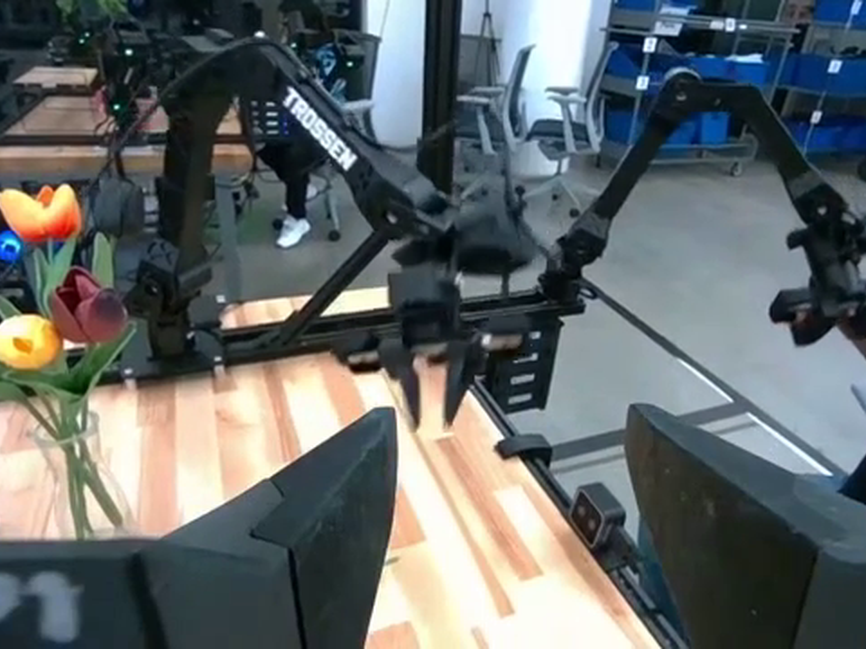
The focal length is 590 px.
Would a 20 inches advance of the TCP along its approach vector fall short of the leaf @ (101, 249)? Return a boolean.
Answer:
False
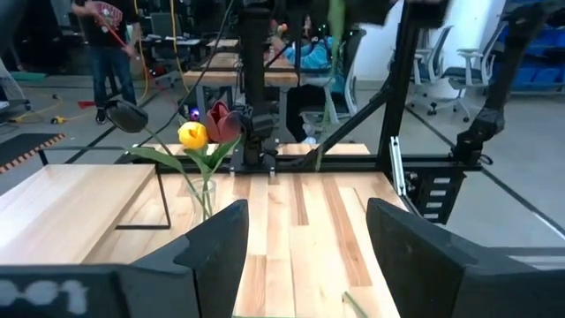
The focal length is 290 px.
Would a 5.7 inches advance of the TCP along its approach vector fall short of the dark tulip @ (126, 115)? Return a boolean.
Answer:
True
